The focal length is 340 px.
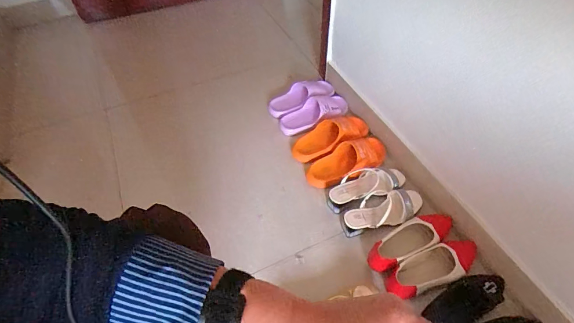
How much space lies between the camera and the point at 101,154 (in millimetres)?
1272

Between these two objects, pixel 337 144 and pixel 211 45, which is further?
pixel 211 45

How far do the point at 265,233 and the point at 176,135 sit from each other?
614mm

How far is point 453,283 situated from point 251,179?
0.600 meters

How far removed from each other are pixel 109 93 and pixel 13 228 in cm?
108.6

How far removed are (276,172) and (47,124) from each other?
82.8 centimetres

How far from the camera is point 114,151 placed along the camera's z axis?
128.1 centimetres

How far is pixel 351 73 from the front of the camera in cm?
116.6

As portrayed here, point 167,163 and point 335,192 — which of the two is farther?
point 167,163

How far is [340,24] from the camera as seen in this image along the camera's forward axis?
108.7cm

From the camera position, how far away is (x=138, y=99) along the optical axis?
1.263m

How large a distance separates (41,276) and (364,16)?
1013 millimetres

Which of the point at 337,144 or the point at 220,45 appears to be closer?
the point at 337,144

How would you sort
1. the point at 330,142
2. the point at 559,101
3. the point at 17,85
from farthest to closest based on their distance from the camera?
the point at 17,85
the point at 330,142
the point at 559,101

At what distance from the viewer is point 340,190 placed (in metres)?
0.915

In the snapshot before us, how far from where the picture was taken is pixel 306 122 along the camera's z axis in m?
1.108

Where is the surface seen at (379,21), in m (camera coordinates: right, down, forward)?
(0.270, -0.408, 1.005)

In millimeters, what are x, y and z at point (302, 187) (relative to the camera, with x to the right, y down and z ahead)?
(44, 74, 980)

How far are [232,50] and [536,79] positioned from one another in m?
1.004

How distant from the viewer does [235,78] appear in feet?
4.589

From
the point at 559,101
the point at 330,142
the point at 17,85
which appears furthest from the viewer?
the point at 17,85

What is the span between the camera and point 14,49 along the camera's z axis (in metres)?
1.109

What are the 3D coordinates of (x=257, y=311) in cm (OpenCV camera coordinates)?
(-2.4, 12.1, 27.8)
